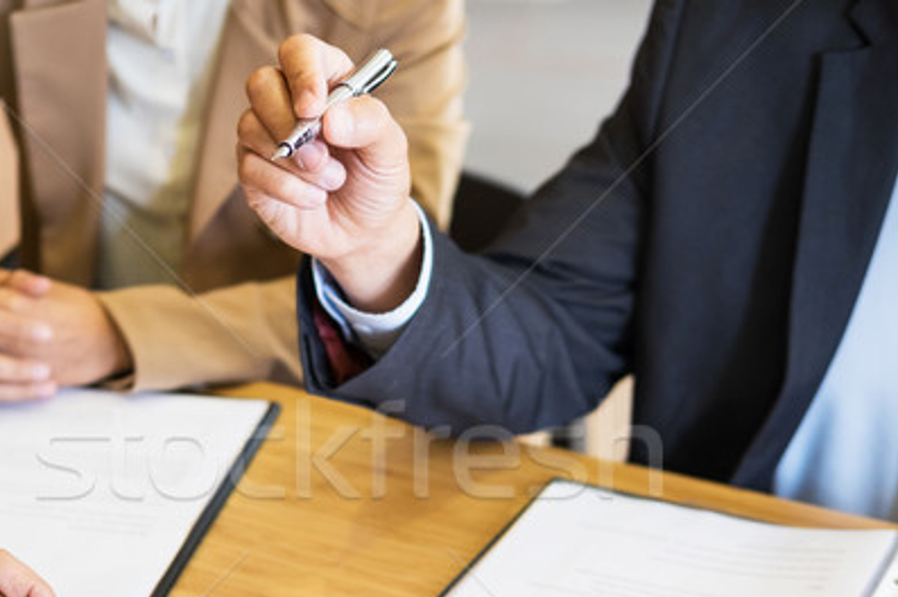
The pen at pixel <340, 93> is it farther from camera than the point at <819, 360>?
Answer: No.
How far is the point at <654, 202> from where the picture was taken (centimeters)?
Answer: 141.5
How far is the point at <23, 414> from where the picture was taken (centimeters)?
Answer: 135.4
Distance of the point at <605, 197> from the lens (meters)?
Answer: 1.447
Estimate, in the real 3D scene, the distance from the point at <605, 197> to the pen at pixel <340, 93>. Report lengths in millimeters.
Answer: 369
